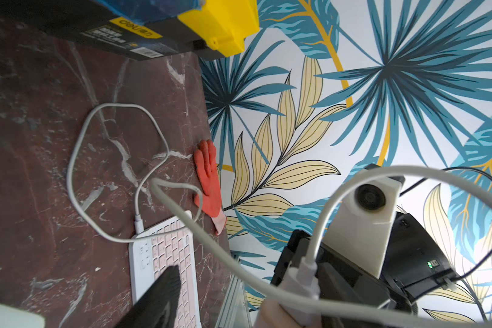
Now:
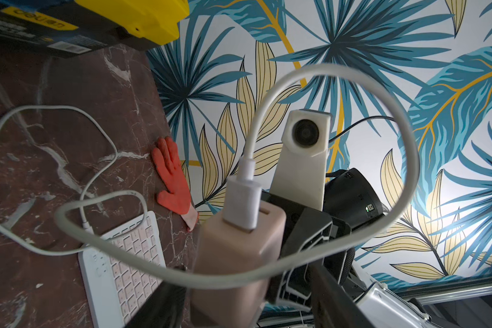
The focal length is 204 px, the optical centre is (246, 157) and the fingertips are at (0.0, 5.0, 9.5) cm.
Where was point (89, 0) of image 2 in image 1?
[189, 17]
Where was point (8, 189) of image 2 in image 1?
[85, 176]
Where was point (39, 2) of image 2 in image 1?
[149, 17]
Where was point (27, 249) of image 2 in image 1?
[97, 233]
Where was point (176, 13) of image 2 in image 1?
[249, 29]
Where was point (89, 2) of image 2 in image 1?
[188, 18]
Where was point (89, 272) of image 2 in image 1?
[136, 263]
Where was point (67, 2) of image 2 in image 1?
[171, 18]
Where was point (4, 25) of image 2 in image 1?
[107, 31]
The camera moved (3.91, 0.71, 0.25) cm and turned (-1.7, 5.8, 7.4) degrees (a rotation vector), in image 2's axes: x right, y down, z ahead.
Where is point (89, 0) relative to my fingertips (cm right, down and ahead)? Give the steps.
Match in image 1: (189, 17)
Lens distortion: small
Without the rotation = (189, 17) rotated by (1.7, -5.8, -7.4) degrees = (145, 13)
Shift in x = 145 - 89 = 56 px
Pixels from centre = 145 - 246 = -101 px
Depth = (focal length * move right - pixels from centre * move ahead) / shift = (204 * 3.91 - (-101) * 0.25) / 56 = (797.64 - (-25.25)) / 56 = 822.89 / 56 = 14.7 cm
Right of the camera ~ -11.4 cm
Down from the camera ~ -10.6 cm
Offset = (right, down, depth) - fingertips = (-11.4, -10.6, 14.7) - (0.0, 5.0, 9.5) = (-11.4, -15.6, 5.2) cm
Between the fingers? no
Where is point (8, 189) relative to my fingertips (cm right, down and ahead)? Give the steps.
Match in image 1: (85, 176)
Lens distortion: small
Without the rotation = (85, 176) rotated by (1.7, -5.8, -7.4) degrees = (53, 195)
Shift in x = 53 - 8 = 45 px
Pixels from centre = 53 - 246 = -193 px
Depth = (focal length * move right - pixels from centre * move ahead) / shift = (204 * 3.91 - (-193) * 0.25) / 45 = (797.64 - (-48.25)) / 45 = 845.89 / 45 = 18.8 cm
Right of the camera ~ -22.1 cm
Down from the camera ~ 2.8 cm
Offset = (right, down, depth) - fingertips = (-22.1, 2.8, 18.8) - (0.0, 5.0, 9.5) = (-22.1, -2.2, 9.3) cm
Between the fingers? no
